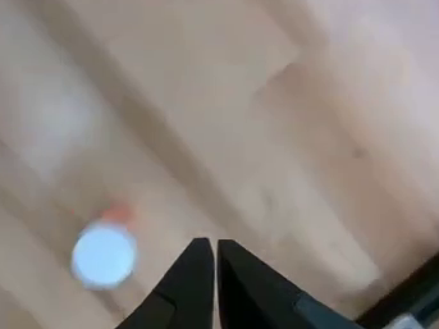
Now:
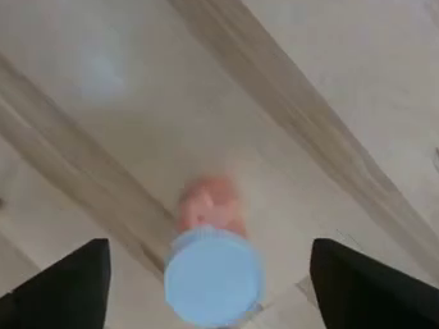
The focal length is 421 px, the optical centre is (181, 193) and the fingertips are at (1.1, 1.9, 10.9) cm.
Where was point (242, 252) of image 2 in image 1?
[128, 246]
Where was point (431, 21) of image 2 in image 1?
[261, 105]
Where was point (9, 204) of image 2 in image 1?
out of view
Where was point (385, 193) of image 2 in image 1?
[233, 218]
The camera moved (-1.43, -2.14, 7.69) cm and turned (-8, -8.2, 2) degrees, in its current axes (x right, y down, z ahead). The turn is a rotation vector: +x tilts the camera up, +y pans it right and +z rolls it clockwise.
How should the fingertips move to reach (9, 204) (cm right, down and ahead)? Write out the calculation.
In image 1: out of view, so can't triangulate
Estimated depth ≈ 17.5 cm
Right of the camera = (x − centre x) × depth / focal length = (9 − 181) × 17.5 / 421 = -7.1 cm
Down from the camera = (y − centre y) × depth / focal length = (204 − 193) × 17.5 / 421 = 0.5 cm
From the fingertips = (right, down, depth) − fingertips = (-7.1, 0.5, 17.5) − (1.1, 1.9, 10.9) = (-8.2, -1.4, 6.6) cm
Between the fingers? no
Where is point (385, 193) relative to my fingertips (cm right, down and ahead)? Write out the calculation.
In image 1: (233, 218)
Lens distortion: small
Without the rotation = (233, 218) rotated by (8, 8.2, -2) degrees = (296, 156)
Shift in x = 296 − 385 = -89 px
Pixels from centre = 296 − 181 = 115 px
Depth = (focal length × move right − pixels from centre × move ahead) / shift = (421 × (-1.43) − 115 × 7.69) / (-89) = (-602.03 − 884.35) / (-89) = -1486.38 / (-89) = 16.7 cm
Right of the camera = (x − centre x) × depth / focal length = (385 − 181) × 16.7 / 421 = 8.1 cm
Down from the camera = (y − centre y) × depth / focal length = (193 − 193) × 16.7 / 421 = 0.0 cm
From the fingertips = (right, down, depth) − fingertips = (8.1, 0.0, 16.7) − (1.1, 1.9, 10.9) = (7.0, -1.9, 5.8) cm
Between the fingers? no
